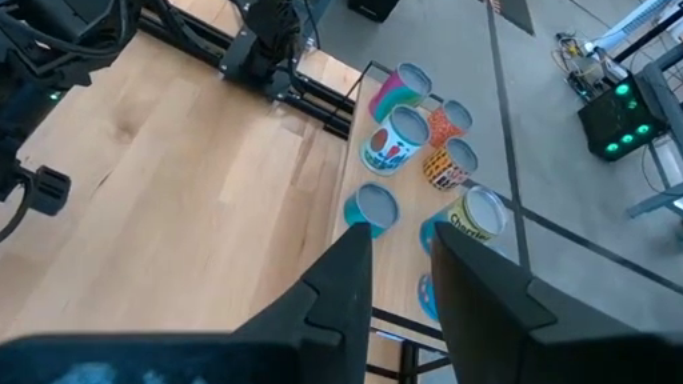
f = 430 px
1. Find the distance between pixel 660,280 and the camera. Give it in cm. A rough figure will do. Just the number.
294
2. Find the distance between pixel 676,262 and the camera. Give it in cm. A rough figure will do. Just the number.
319
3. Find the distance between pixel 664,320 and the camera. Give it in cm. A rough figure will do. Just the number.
272
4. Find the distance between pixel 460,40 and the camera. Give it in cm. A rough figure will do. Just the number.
333
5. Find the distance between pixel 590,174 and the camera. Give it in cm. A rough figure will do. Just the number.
325
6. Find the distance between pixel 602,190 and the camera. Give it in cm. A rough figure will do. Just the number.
321
